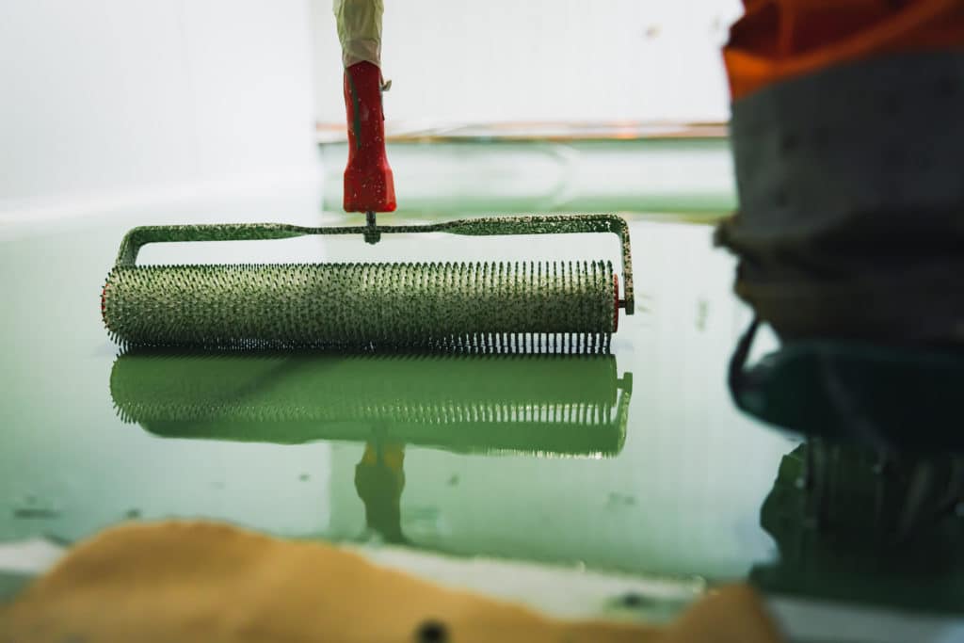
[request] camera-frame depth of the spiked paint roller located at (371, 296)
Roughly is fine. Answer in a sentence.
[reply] Seen from the camera, the spiked paint roller located at (371, 296) lies at a depth of 1024 mm.
